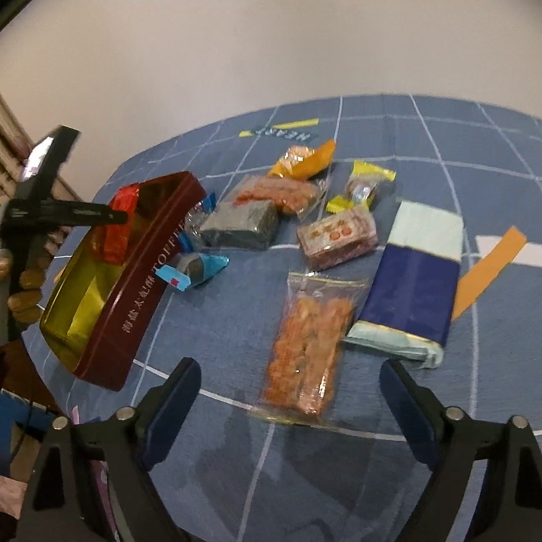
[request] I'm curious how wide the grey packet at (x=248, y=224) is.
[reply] 3.8 cm
